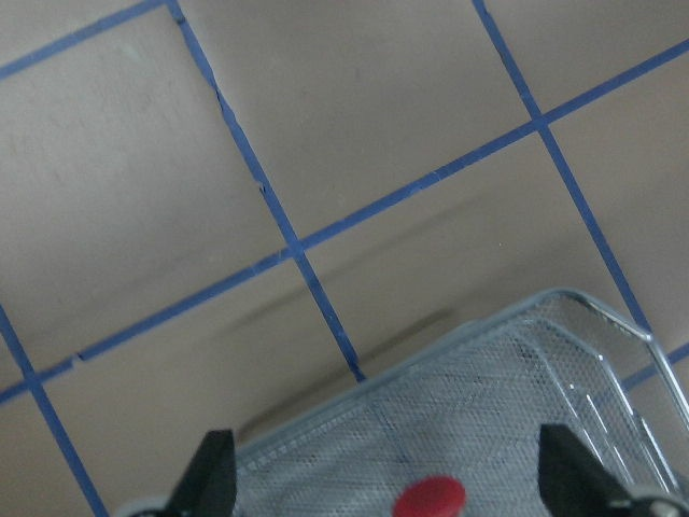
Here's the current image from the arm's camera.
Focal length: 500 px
Please tell me the depth of pixel [58, 168] as seen from the camera. In m, please. Roughly is fine. Reply in plain English.
Answer: Looks like 0.41 m.
If I'm looking through this camera, how far away is pixel [326, 114]? In m, please. Roughly is fine. Reply in plain English.
Answer: About 0.43 m from the camera.
What's the camera depth reading for pixel [525, 340]? In m, please. Roughly is fine. Reply in plain English.
Answer: 0.42 m or so.
Pixel [654, 40] and pixel [326, 114]: distance? In m, please. Roughly is fine. Reply in plain English.
Answer: I'd say 0.30 m.
How long would a straight line from pixel [525, 340] to pixel [239, 326] be? In m, please. Roughly is fine. Reply in plain English.
Answer: 0.24 m or so.
Find the distance between pixel [247, 321] and the camera. In m, please. Roughly is fine. Reply in plain English.
Answer: Close to 0.41 m.
I need the actual distance from pixel [153, 442] to pixel [58, 168], not the on-screen one. In m, please. Roughly is fine. Reply in plain English.
Answer: Approximately 0.24 m.
Tell me the distance from the viewpoint to pixel [239, 326]. In m, please. Roughly is fine. Reply in plain English.
Answer: Somewhere near 0.41 m.
